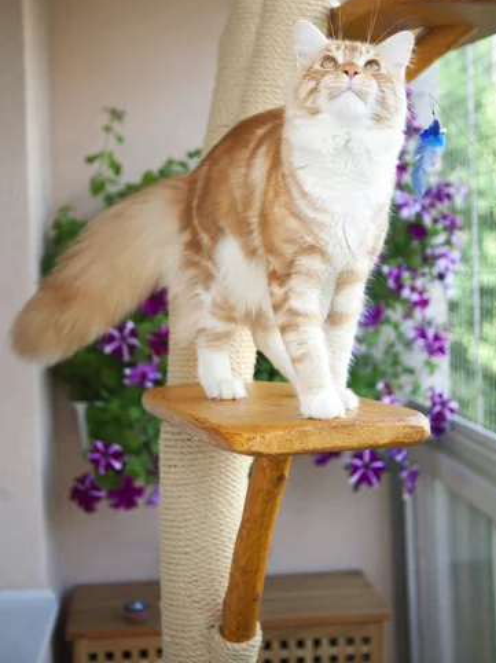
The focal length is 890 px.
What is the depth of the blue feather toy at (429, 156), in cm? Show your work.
Edge pixels: (440, 122), (412, 187)
Real span ≈ 8.3 cm
Span in the image = √((440 − 412)² + (187 − 122)²) = 71 px
Depth = focal length × real span ÷ span in the image = 890 × 8.3 ÷ 71 = 104.0 cm
